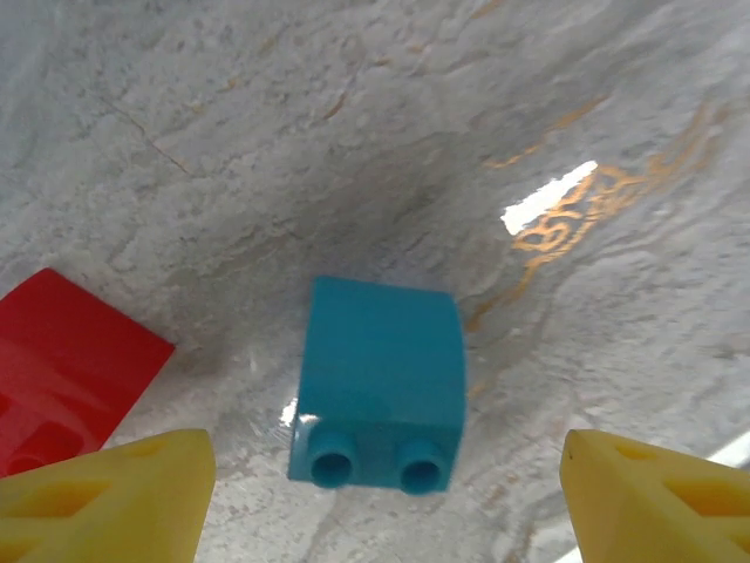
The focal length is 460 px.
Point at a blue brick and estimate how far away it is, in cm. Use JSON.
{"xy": [381, 381], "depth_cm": 8.5}
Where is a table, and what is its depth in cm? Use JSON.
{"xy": [234, 117], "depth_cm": 9.0}
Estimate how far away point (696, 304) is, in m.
0.112
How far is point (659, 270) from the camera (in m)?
0.108
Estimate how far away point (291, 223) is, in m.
0.098
